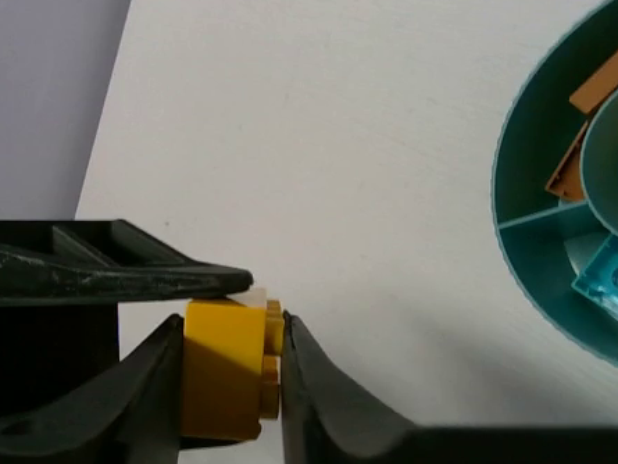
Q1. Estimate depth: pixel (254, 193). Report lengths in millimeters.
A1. Maybe 506 mm.

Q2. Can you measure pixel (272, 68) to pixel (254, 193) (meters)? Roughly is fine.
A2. I'd say 0.11 m.

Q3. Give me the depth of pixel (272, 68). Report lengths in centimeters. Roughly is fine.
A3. Somewhere near 51 cm.

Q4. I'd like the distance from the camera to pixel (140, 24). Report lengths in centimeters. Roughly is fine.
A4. 70 cm.

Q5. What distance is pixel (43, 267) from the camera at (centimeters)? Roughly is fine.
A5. 14 cm.

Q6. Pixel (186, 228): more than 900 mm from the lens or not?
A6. No

